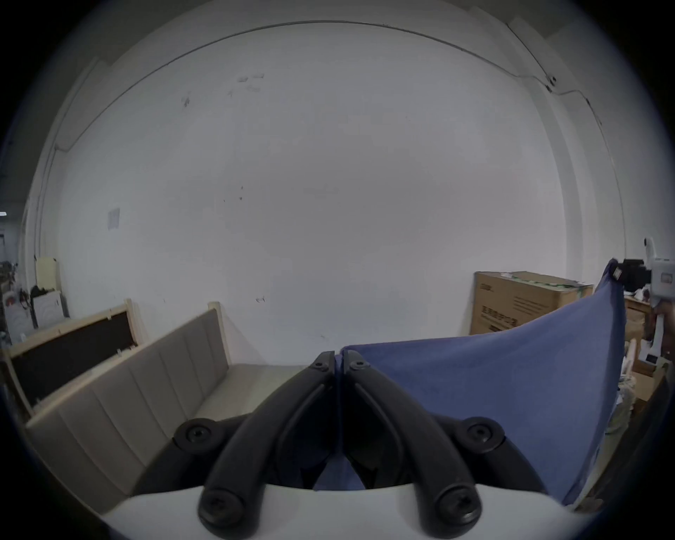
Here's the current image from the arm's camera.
What's the z-distance of the spot at pixel 412,321 from the camera? Round it. Don't use digits.
=> forty-two inches
Distance, the spot at pixel 412,321 to the spot at pixel 232,212? Round it. Don't use digits.
=> forty-six inches
The spot at pixel 363,216 and the spot at pixel 444,222: distance? Round it. Don't use digits.
=> nineteen inches
Q: distance between the spot at pixel 232,295 and the spot at pixel 357,293? Round it. Don't use digits.
=> twenty-seven inches
I'd like the distance from the camera to the spot at pixel 357,293. Round it. Don't use digits.
=> forty-one inches
what is distance of the spot at pixel 306,285 to the camera
Round it. Don't use digits.
=> forty inches
is the camera less than 20 inches away from the spot at pixel 232,295
=> no
